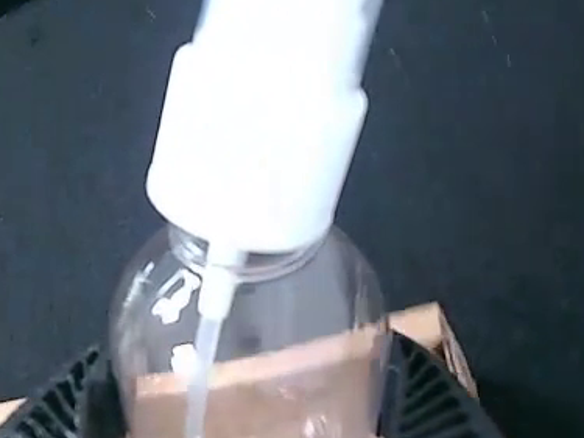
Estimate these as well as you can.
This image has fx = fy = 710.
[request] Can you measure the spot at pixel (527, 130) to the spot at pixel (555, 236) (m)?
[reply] My estimate is 0.032 meters.
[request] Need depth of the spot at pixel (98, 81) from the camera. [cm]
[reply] 25.9 centimeters or so.
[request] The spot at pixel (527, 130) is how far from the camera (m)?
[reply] About 0.206 meters.
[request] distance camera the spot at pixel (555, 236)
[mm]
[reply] 192 millimeters, roughly.
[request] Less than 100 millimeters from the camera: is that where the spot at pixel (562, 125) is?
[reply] no
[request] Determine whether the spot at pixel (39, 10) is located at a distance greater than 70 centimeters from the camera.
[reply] no
